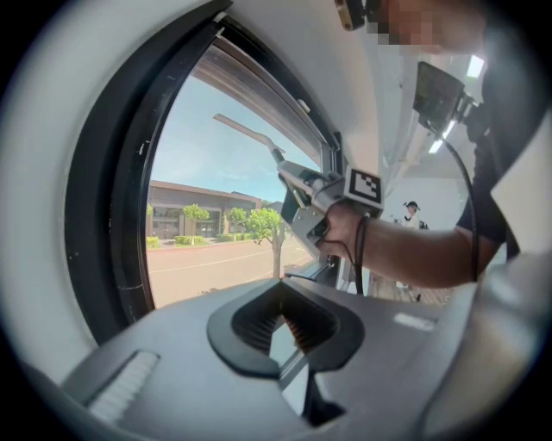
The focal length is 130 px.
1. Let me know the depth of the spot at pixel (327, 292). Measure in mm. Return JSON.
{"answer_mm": 79}
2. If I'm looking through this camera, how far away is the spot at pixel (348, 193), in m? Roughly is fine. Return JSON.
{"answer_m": 0.16}
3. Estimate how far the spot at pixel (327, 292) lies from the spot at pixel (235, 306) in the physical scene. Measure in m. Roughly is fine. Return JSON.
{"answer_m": 0.06}
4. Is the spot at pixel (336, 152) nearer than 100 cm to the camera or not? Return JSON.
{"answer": true}
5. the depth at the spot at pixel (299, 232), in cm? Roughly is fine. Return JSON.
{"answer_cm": 18}
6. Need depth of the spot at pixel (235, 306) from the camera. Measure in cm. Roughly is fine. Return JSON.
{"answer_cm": 6}
